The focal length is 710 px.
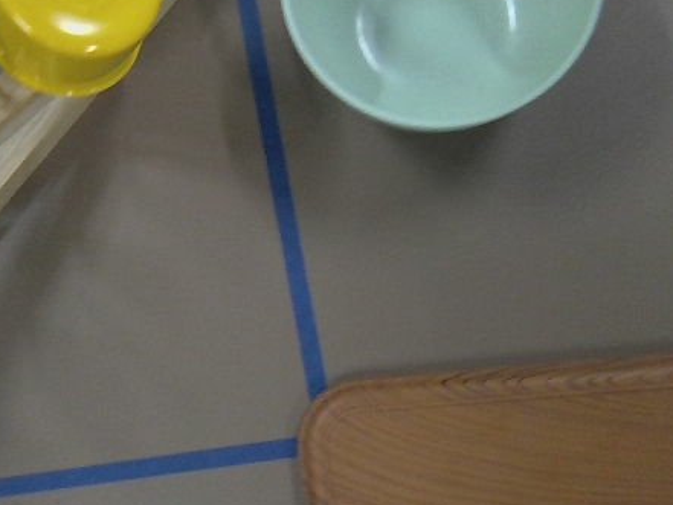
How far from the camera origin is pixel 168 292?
0.355 metres

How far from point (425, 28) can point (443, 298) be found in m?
0.134

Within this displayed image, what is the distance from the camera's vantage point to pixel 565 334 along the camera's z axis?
34.3 centimetres

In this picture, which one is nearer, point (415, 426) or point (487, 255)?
point (415, 426)

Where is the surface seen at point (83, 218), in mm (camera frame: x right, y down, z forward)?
(-131, -18, 361)

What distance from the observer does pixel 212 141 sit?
0.363 metres

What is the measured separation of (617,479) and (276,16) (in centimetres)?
27.4

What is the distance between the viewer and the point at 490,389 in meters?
0.329

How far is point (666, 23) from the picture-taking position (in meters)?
0.359

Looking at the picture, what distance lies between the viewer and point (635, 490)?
320 mm

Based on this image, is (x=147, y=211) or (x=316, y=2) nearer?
(x=316, y=2)

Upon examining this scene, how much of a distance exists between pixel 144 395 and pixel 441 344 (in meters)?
0.150

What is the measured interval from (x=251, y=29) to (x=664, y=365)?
10.03 inches

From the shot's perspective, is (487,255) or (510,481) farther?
(487,255)

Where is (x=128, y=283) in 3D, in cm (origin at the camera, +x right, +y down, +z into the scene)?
(-10.6, 1.5, 35.6)

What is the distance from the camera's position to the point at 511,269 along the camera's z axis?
1.142ft

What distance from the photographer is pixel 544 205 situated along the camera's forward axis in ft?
1.152
